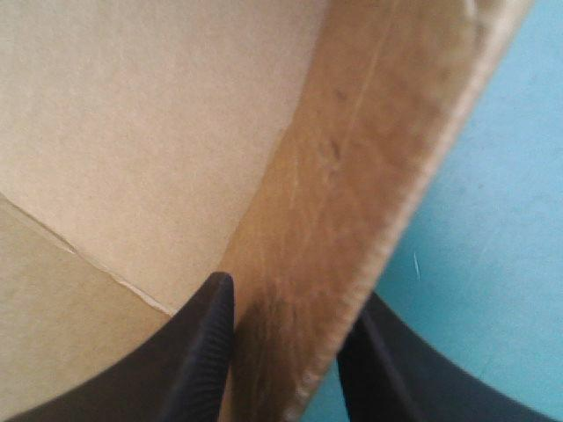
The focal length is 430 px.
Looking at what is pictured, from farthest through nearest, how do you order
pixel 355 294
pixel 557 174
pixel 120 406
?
pixel 557 174 > pixel 355 294 > pixel 120 406

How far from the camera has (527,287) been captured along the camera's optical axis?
0.584ft

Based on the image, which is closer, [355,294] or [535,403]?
[355,294]

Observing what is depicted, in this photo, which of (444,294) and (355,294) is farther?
(444,294)

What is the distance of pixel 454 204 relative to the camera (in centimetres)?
18.4

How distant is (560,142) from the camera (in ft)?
0.573

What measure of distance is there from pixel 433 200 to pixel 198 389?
138 mm

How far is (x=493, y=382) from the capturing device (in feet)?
0.595

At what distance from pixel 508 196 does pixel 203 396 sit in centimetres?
14.9

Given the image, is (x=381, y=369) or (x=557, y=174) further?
(x=557, y=174)

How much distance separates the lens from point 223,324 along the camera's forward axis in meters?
0.102

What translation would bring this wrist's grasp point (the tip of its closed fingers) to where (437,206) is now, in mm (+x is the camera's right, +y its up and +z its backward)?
(66, 26, -64)

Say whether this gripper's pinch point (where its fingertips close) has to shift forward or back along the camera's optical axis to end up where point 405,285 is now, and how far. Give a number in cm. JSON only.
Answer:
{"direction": "forward", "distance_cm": 6.7}

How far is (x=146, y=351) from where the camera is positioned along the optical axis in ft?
0.260

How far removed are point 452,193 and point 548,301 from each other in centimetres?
5.6

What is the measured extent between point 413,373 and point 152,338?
1.90 inches

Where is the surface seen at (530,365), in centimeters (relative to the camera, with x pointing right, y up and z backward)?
(10.2, -7.1, -17.8)

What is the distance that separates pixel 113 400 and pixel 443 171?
0.159 metres

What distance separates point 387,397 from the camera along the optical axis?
0.236 ft

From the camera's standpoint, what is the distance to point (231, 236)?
0.199 meters

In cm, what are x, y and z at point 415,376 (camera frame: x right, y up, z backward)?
(2.2, -3.1, -7.3)

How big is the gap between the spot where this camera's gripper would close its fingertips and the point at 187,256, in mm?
95

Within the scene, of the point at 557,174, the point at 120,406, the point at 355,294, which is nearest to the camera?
the point at 120,406

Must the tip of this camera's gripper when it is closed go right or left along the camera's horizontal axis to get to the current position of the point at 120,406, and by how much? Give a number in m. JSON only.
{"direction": "left", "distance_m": 0.024}

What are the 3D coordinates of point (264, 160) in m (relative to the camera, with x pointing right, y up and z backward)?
(-0.007, 0.014, -0.195)

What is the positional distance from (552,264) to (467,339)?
0.046 meters

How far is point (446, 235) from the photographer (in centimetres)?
18.5
